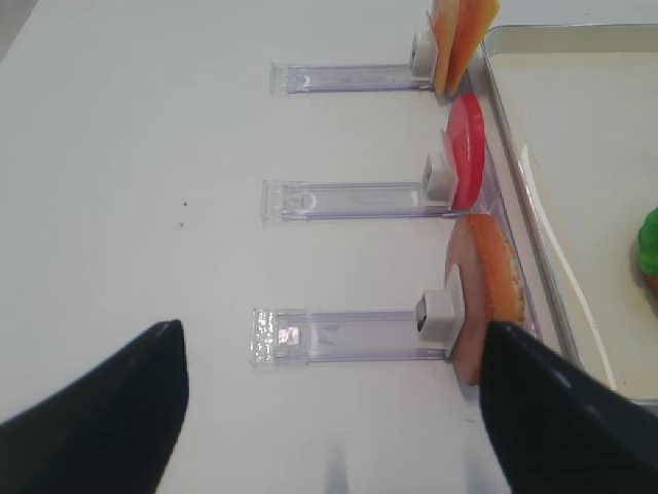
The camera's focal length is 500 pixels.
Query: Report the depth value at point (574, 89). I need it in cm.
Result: 47.3 cm.
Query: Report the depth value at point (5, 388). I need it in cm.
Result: 31.8 cm.
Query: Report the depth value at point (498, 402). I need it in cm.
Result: 11.3 cm.
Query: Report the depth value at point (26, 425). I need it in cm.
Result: 7.4 cm.
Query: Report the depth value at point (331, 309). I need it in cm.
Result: 34.6 cm.
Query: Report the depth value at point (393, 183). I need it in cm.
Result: 41.0 cm.
